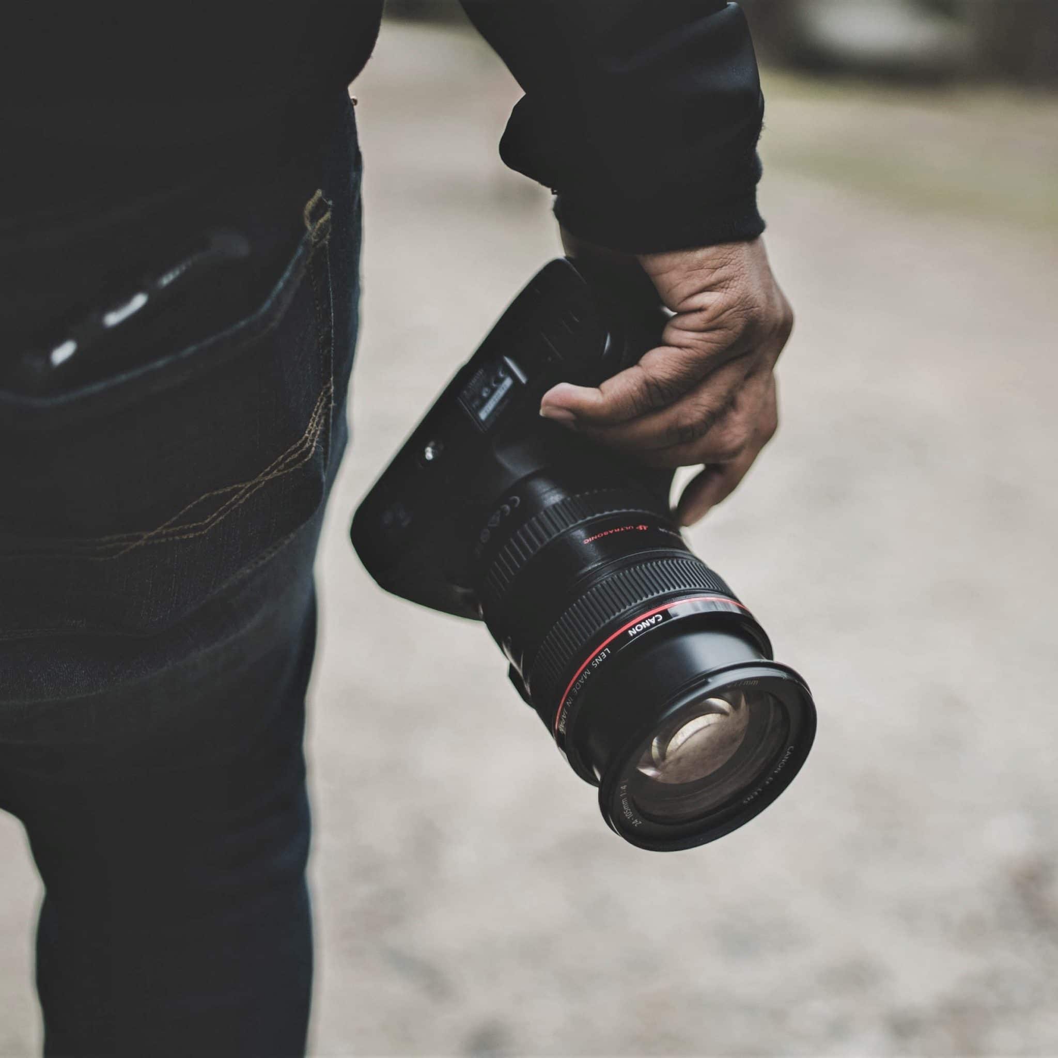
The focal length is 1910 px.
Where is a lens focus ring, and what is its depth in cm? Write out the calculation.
Position in the image: (610, 608)
Opposite edges: (528, 670), (699, 560)
Span in pixels = √((699 - 528)² + (670 - 560)²) = 203 px
Real span ≈ 7.9 cm
Depth = focal length · real span / span in pixels = 1910 · 7.9 / 203 = 74.3 cm
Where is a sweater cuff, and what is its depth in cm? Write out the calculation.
Position in the image: (663, 218)
Opposite edges: (559, 222), (760, 216)
Span in pixels = √((760 - 559)² + (222 - 216)²) = 201 px
Real span ≈ 7.7 cm
Depth = focal length · real span / span in pixels = 1910 · 7.7 / 201 = 73.2 cm
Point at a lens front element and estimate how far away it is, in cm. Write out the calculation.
Position in the image: (708, 756)
Opposite edges: (636, 806), (780, 704)
Span in pixels = √((780 - 636)² + (806 - 704)²) = 176 px
Real span ≈ 6.9 cm
Depth = focal length · real span / span in pixels = 1910 · 6.9 / 176 = 74.9 cm
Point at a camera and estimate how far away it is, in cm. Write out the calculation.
Position in the image: (588, 576)
Opposite edges: (470, 360), (728, 829)
Span in pixels = √((728 - 470)² + (829 - 360)²) = 535 px
Real span ≈ 21.5 cm
Depth = focal length · real span / span in pixels = 1910 · 21.5 / 535 = 76.8 cm
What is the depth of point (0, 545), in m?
0.634
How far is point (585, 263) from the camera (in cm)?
79.0
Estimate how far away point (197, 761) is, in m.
0.755
